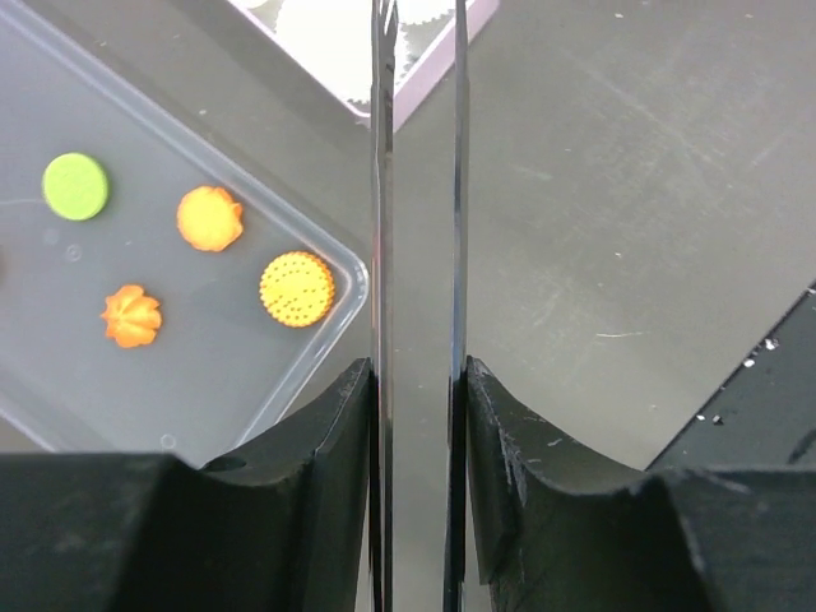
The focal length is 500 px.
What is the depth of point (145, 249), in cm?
34.3
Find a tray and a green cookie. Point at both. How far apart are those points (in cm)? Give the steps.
Tray: at (255, 383), depth ≈ 34.4 cm
Green cookie: at (75, 186), depth ≈ 33.5 cm
Gap across the image ≈ 18.0 cm
Depth gap = 34.4 - 33.5 = 0.9 cm
Straight-line distance = √(gap across the image² + depth gap²) = √(18.0² + 0.9²) = 18.0 cm
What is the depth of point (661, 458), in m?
0.32
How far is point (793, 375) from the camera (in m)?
0.30
